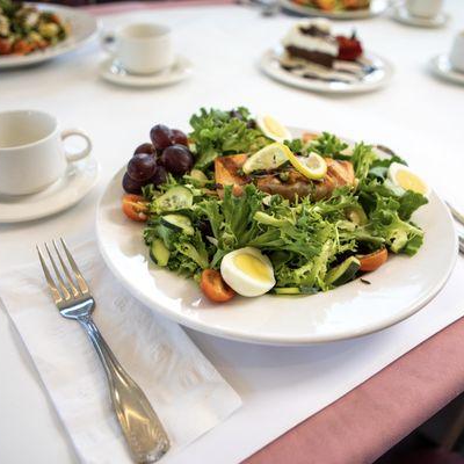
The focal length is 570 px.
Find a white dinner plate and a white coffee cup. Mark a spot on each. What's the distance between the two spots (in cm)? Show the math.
White dinner plate: pixel (281, 311), depth ≈ 40.2 cm
White coffee cup: pixel (20, 151), depth ≈ 49.5 cm
Gap in the image plane ≈ 25.7 cm
Depth gap = 49.5 - 40.2 = 9.3 cm
Straight-line distance = √(gap in the image plane² + depth gap²) = √(25.7² + 9.3²) = 27.3 cm
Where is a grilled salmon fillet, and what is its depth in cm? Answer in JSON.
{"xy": [283, 179], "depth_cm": 50.4}
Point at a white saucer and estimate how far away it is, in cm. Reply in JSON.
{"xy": [17, 205], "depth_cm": 52.4}
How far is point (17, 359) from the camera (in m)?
0.41
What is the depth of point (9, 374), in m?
0.40
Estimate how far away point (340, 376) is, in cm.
40.7
